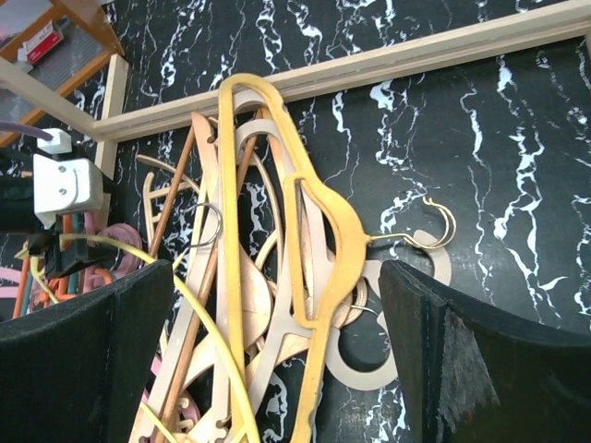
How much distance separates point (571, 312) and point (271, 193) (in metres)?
0.307

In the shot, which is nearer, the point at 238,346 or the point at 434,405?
the point at 434,405

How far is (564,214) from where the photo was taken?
333mm

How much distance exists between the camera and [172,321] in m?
0.431

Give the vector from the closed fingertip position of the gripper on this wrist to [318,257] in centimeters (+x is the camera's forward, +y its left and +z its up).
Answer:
(20.6, -2.9, -1.5)

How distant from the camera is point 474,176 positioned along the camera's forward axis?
36.5 centimetres

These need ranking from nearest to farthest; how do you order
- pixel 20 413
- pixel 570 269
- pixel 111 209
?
pixel 20 413
pixel 570 269
pixel 111 209

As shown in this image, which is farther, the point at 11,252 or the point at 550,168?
the point at 11,252

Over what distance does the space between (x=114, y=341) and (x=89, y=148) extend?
21.25 inches

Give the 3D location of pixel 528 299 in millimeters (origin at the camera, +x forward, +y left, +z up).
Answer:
(326, -211, -68)

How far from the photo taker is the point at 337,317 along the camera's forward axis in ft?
1.147

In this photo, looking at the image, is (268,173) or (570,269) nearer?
(570,269)

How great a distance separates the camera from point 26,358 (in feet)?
0.211

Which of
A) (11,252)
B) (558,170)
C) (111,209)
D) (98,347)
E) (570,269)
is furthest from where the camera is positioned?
(11,252)

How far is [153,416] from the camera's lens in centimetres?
34.3

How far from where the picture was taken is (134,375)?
0.361ft

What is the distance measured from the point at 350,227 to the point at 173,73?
1.212 ft

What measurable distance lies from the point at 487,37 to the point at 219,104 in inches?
11.31

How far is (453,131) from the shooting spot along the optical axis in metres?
0.382

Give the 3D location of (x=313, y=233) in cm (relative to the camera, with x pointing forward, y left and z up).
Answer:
(36.1, -1.7, -0.9)

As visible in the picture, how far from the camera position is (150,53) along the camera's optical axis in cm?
55.4

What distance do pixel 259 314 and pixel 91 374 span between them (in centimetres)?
29.2

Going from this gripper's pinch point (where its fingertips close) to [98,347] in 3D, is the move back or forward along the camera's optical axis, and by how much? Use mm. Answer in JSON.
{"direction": "back", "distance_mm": 60}

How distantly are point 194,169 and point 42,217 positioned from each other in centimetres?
19.0

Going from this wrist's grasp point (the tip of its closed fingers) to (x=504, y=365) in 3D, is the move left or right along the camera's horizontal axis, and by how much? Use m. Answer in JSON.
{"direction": "right", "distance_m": 0.046}

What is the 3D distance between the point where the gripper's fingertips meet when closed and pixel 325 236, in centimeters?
23.2

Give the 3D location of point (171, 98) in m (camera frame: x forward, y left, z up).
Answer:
(0.518, 0.179, 0.182)
